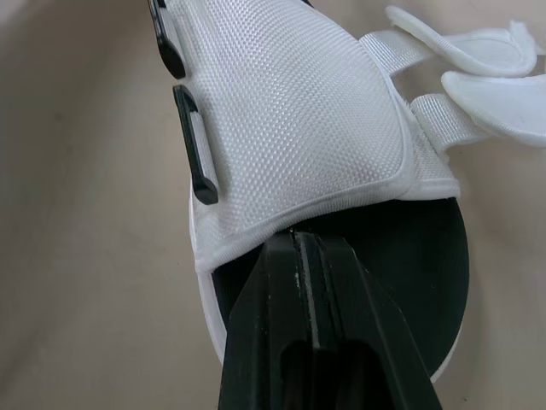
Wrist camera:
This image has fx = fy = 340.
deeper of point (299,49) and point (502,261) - Point (502,261).
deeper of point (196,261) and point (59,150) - Point (59,150).
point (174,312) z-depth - 4 inches.
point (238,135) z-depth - 4 inches.
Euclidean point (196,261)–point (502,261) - 5 inches.
